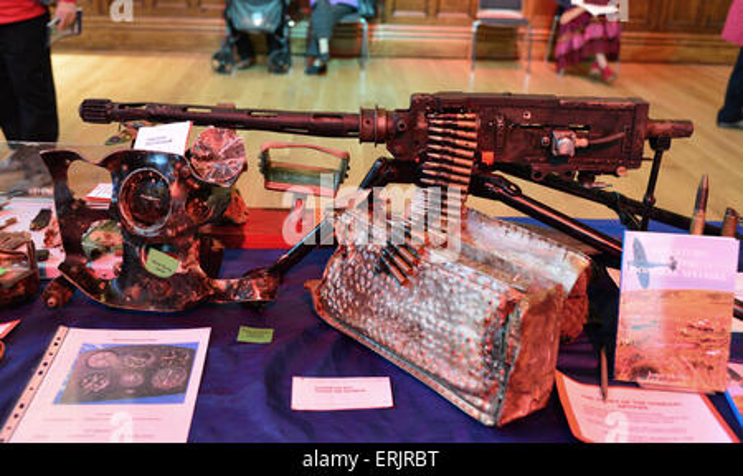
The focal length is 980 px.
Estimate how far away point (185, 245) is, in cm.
151.4
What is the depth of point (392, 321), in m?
1.44
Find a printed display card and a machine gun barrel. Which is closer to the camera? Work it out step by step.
Printed display card: pixel (639, 415), depth ≈ 138.0 cm
Machine gun barrel: pixel (225, 116), depth ≈ 152.8 cm
Comparison: 138.0 < 152.8
Answer: printed display card
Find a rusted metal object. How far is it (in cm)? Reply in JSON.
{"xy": [459, 313], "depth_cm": 134.8}
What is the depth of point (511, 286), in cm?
130.6
